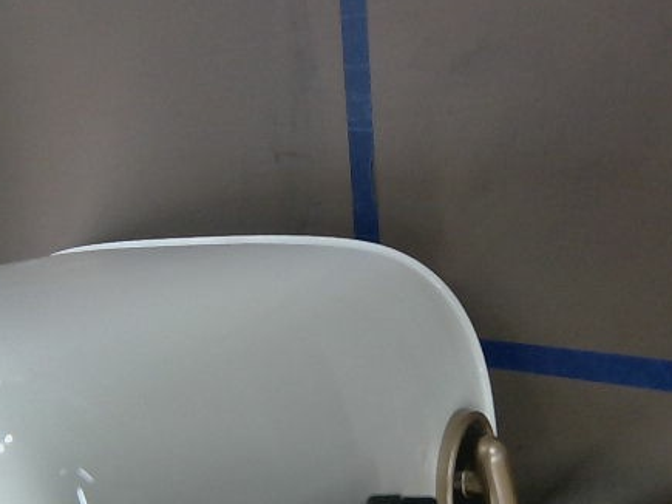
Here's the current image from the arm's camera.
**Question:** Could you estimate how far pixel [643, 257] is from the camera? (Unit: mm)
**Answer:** Pixel [643, 257] sits about 211 mm away.

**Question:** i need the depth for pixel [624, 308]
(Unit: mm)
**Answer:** 216 mm.

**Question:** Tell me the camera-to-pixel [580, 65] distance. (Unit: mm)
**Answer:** About 209 mm.

